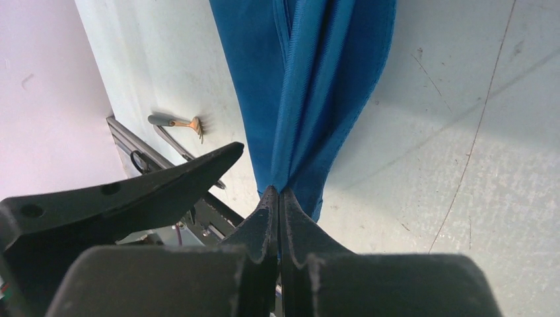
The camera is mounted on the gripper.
[request] How far is pixel (399, 41) from me, looking through this camera? Use a full sentence.
[reply] The camera is separated from pixel (399, 41) by 147 mm.
[request] How far is pixel (446, 273) from me, looking through this camera? Use a full sentence.
[reply] The camera is separated from pixel (446, 273) by 31 mm.
[request] How far is pixel (103, 87) from me, looking through this camera? Use a full sentence.
[reply] The camera is separated from pixel (103, 87) by 678 mm.
[request] How far is pixel (437, 175) from me, looking through this camera? Use a full sentence.
[reply] The camera is separated from pixel (437, 175) by 160 mm.
[request] How far is pixel (156, 70) from me, looking through this camera? Use a full sentence.
[reply] The camera is separated from pixel (156, 70) by 381 mm.
[request] How far is pixel (55, 19) from me, looking through this camera? Use a full sentence.
[reply] The camera is separated from pixel (55, 19) by 569 mm.
[request] Compute the norm of the vector from pixel (103, 87) to pixel (135, 81). Use a full sentence.
[reply] Measured point to point, pixel (103, 87) and pixel (135, 81) are 298 mm apart.
